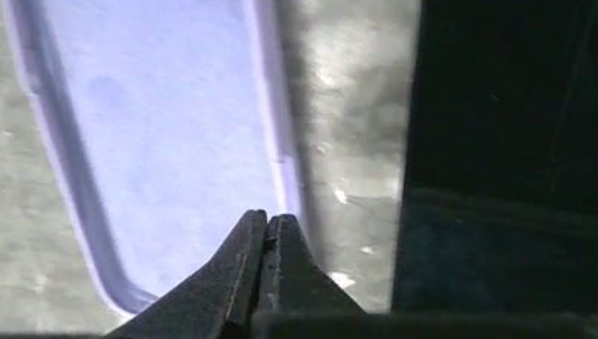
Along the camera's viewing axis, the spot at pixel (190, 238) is 20cm out.
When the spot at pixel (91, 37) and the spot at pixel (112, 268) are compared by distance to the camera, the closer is the spot at pixel (91, 37).
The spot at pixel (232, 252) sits 11cm from the camera.
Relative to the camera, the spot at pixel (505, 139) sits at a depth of 15cm.
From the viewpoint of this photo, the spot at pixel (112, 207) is 21cm away.
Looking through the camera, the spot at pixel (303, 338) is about 3cm away.
